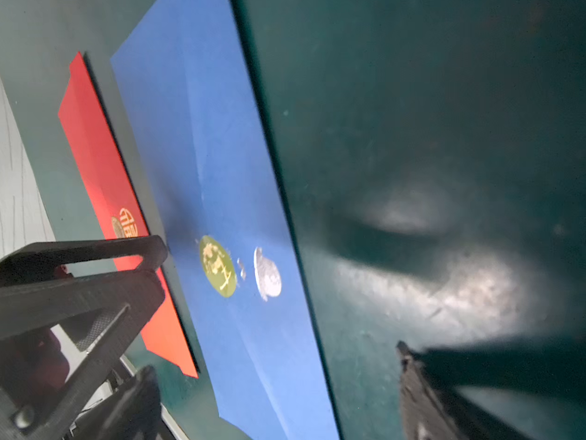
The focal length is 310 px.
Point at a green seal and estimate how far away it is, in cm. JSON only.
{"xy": [217, 265], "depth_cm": 15.8}
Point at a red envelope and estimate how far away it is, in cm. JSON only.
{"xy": [87, 129], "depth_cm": 23.9}
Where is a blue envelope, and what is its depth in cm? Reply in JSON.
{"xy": [180, 69], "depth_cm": 13.3}
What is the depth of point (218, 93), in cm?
12.0
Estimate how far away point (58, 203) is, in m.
0.41
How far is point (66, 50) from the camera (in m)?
0.23
